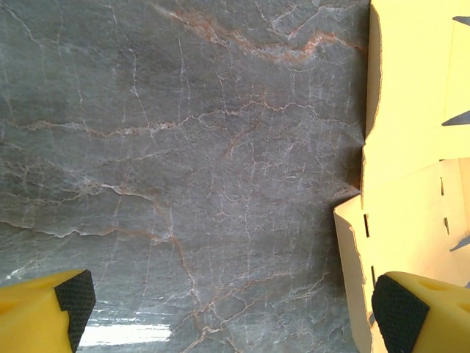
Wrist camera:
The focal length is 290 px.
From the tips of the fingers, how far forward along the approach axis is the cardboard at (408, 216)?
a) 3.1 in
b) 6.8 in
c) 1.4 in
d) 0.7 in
b

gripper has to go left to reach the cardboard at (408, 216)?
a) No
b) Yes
a

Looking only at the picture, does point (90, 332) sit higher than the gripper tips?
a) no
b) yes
a

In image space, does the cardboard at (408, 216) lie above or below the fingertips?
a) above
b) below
a

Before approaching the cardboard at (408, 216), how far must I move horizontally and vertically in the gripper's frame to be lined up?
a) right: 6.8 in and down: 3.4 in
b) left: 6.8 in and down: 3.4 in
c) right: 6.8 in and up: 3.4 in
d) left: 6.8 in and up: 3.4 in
a

